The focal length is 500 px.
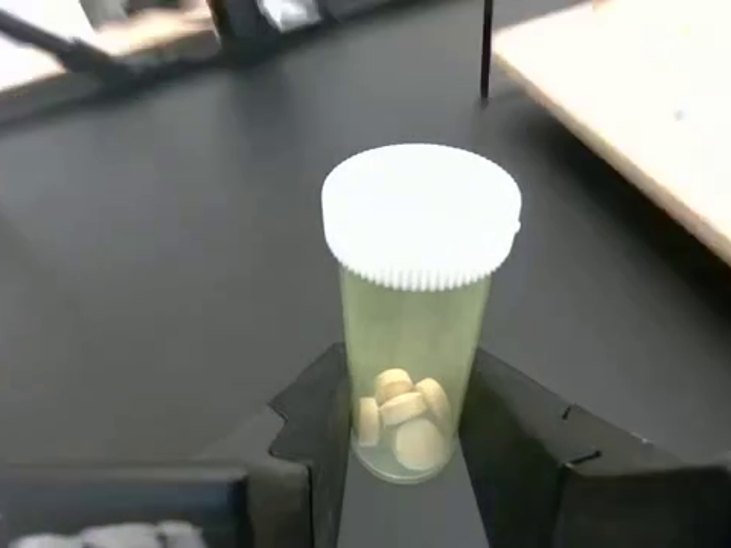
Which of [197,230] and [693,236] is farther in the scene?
[197,230]

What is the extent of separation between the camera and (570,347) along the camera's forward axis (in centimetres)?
25.9

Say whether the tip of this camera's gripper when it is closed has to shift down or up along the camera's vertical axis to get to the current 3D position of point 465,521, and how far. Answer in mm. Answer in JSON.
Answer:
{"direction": "down", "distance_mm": 88}

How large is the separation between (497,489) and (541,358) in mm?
192

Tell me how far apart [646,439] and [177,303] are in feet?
0.883

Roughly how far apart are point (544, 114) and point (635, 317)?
0.193m

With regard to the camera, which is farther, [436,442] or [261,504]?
[436,442]

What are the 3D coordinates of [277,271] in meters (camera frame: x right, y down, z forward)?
(-0.057, -0.002, 0.319)

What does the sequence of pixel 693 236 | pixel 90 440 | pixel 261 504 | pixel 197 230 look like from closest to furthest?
pixel 261 504, pixel 90 440, pixel 693 236, pixel 197 230

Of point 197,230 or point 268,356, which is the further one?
point 197,230

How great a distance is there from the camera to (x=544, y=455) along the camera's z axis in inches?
2.47

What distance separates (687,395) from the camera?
0.773ft

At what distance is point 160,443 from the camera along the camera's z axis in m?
0.252

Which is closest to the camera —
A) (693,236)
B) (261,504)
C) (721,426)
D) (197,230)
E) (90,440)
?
(261,504)

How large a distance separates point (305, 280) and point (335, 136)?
15.1 centimetres

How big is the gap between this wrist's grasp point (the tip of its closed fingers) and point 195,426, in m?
0.186

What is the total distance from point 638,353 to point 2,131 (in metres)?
0.583

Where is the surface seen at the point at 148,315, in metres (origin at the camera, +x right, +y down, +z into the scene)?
(-0.139, 0.027, 0.309)

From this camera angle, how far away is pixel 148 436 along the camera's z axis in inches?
10.08

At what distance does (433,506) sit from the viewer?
0.714 ft

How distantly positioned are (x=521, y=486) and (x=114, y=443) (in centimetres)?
24.9

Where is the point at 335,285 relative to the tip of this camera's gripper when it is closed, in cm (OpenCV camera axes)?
(-2.6, -1.2, 19.6)

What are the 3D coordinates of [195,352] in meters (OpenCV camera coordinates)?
(-0.100, 0.046, 0.287)

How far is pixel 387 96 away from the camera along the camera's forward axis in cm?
43.3

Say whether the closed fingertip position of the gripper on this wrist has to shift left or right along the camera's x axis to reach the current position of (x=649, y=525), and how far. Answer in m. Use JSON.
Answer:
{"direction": "right", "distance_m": 0.018}

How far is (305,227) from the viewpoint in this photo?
342mm

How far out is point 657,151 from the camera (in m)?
0.283
